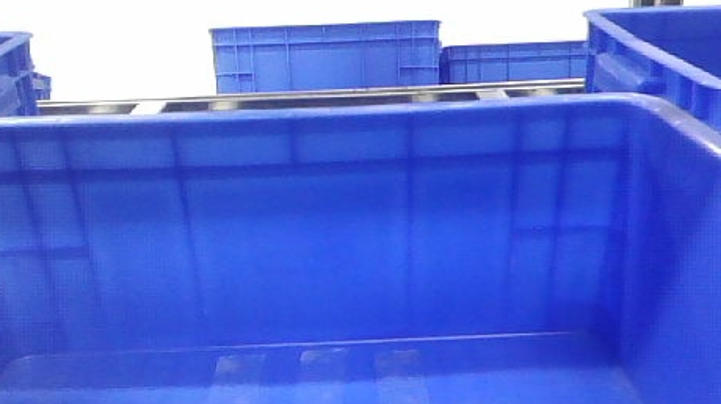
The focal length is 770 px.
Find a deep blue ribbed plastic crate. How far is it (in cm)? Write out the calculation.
Position in the image: (345, 55)
Endpoints: (216, 61), (440, 52)
Size in pixels = √((440 − 216)² + (61 − 52)²) = 224 px
Actual size ≈ 35.2 cm
Depth = focal length × actual size ÷ size in pixels = 770 × 35.2 ÷ 224 = 121.0 cm
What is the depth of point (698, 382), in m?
0.363
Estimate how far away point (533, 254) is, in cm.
47.2
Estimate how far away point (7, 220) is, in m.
0.455
